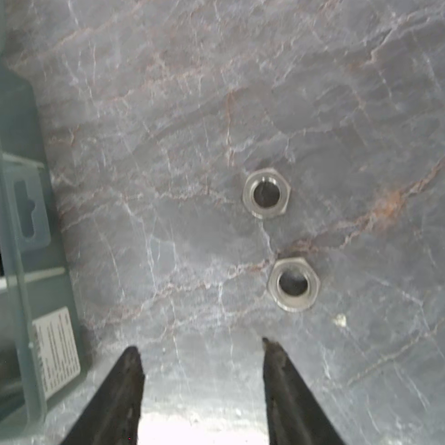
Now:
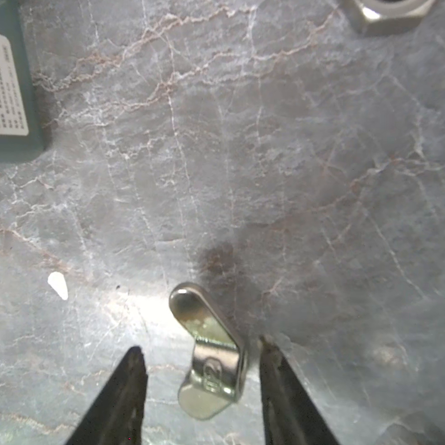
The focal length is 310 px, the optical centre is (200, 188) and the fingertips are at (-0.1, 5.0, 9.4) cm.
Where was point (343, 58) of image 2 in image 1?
[276, 317]
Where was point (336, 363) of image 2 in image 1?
out of view
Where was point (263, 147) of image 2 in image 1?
[237, 371]
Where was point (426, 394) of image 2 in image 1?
out of view
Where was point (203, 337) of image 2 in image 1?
out of view
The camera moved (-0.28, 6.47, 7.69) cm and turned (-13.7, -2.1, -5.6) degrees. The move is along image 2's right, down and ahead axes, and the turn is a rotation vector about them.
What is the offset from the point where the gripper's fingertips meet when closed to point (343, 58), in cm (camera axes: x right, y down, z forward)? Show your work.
In image 1: (276, 317)
Lens distortion: small, but non-square pixels can throw off triangulation
Depth by eye ≈ 9.6 cm
Right of the camera ≈ 4.4 cm
Down from the camera ≈ -3.8 cm
From the fingertips = (right, down, depth) − fingertips = (4.4, -3.8, 9.6) − (-0.1, 5.0, 9.4) = (4.5, -8.8, 0.2) cm
Is that point where the fingertips would close? no
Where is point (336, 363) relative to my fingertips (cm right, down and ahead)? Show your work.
In image 1: out of view, so can't triangulate
Depth by eye ≈ 10.4 cm
Right of the camera ≈ 4.5 cm
Down from the camera ≈ 5.5 cm
From the fingertips = (right, down, depth) − fingertips = (4.5, 5.5, 10.4) − (-0.1, 5.0, 9.4) = (4.6, 0.5, 1.0) cm
Is that point where the fingertips would close? maybe
